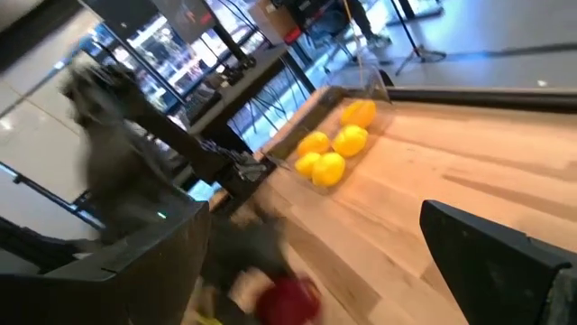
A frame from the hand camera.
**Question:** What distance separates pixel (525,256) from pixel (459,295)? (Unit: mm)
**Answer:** It's about 29 millimeters.

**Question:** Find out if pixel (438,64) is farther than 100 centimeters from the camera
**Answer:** yes

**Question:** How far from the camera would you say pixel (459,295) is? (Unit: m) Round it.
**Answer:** The camera is 0.09 meters from pixel (459,295).

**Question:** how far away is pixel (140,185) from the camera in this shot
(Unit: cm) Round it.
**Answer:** I'd say 29 centimeters.

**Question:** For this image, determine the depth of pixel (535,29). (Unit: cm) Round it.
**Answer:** Its depth is about 180 centimeters.

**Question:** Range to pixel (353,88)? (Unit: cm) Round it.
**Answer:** Somewhere near 73 centimeters.

